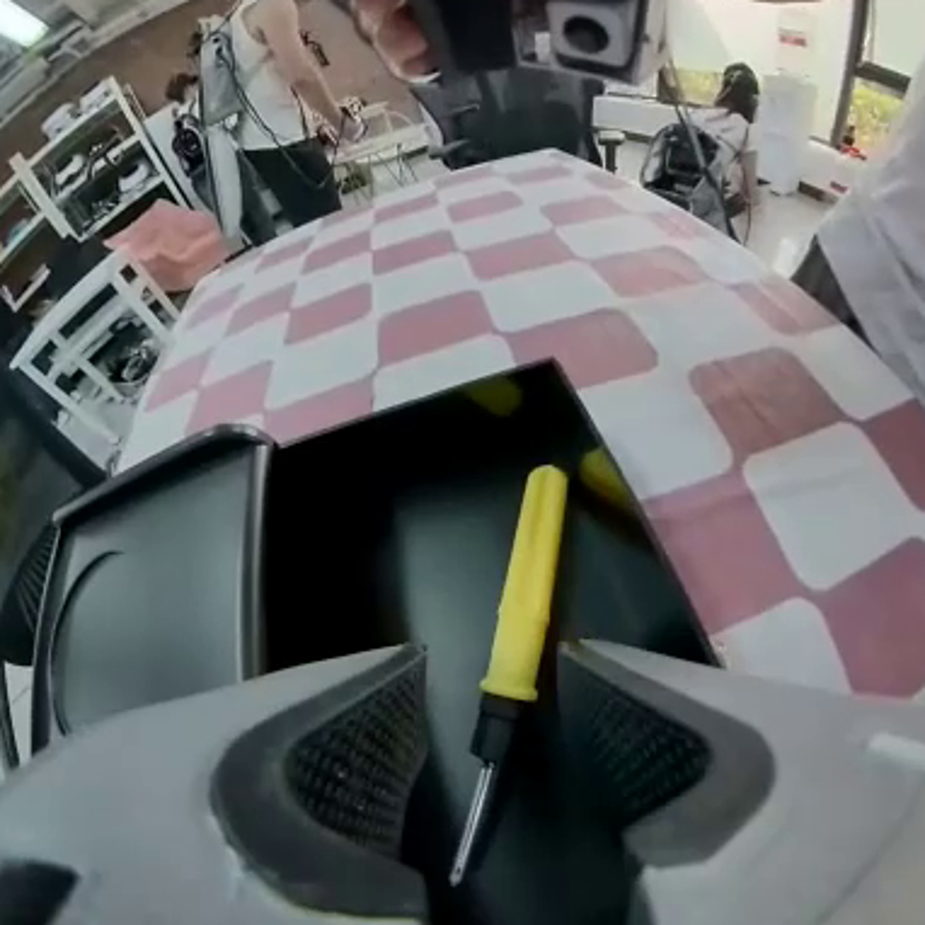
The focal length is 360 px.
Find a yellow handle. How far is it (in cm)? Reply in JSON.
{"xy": [536, 543], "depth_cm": 14.4}
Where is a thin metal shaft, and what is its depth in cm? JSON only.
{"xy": [487, 771], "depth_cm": 11.1}
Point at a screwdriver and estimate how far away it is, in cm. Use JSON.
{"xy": [509, 681], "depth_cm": 12.2}
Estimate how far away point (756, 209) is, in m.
1.760
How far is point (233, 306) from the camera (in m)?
0.378
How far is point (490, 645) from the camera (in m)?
0.147
